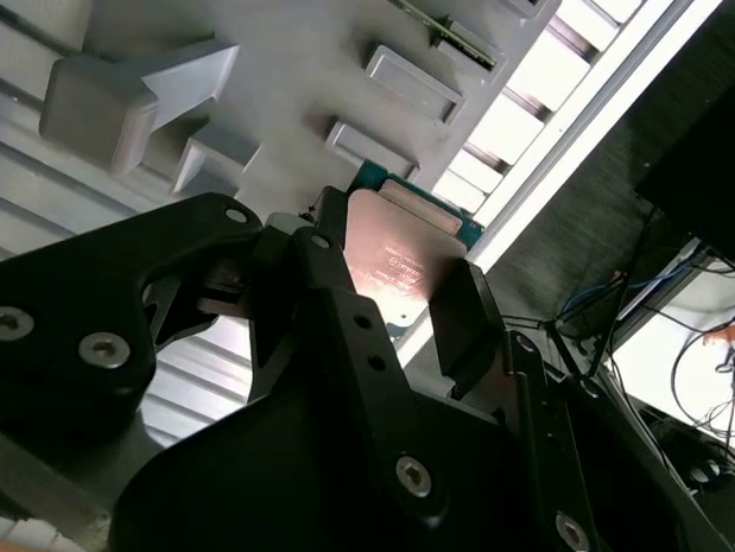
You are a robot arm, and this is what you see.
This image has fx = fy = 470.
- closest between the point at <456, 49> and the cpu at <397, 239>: The cpu at <397, 239>.
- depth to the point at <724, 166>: 0.971 m.
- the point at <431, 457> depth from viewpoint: 0.066 m.
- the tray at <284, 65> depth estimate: 0.266 m.
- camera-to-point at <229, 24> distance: 0.256 m.
